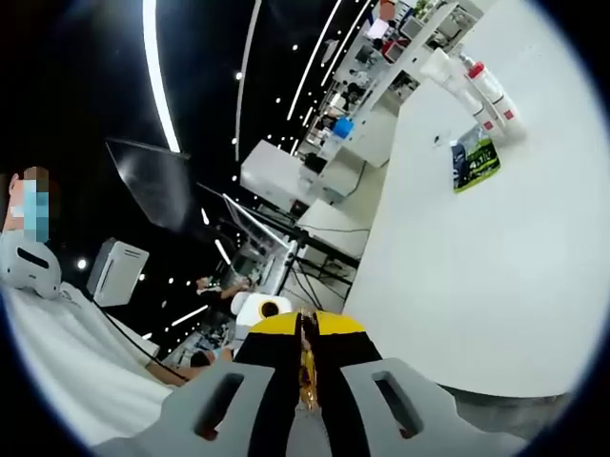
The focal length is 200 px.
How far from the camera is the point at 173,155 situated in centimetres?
39.4

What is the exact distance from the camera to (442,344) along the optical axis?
0.595ft

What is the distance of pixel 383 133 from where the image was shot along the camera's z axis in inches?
95.73

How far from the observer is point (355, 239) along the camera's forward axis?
217.8 cm

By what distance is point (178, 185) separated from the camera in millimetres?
501

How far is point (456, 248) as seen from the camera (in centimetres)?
24.9

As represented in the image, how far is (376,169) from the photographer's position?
312.6 centimetres

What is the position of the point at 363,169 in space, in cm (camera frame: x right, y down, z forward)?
(111.8, -107.4, 377.1)

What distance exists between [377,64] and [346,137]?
3028mm

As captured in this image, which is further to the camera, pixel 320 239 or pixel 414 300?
pixel 320 239

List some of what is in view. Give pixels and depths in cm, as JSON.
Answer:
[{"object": "table", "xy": [458, 276], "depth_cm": 21.9}]

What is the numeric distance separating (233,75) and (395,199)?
3146 mm

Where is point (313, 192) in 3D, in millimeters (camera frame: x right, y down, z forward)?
(143, -720, 4560)

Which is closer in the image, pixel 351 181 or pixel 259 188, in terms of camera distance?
pixel 351 181

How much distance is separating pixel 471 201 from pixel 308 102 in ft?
19.22

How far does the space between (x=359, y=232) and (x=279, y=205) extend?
11.036 feet

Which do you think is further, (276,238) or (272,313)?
(276,238)

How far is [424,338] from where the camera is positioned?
217mm
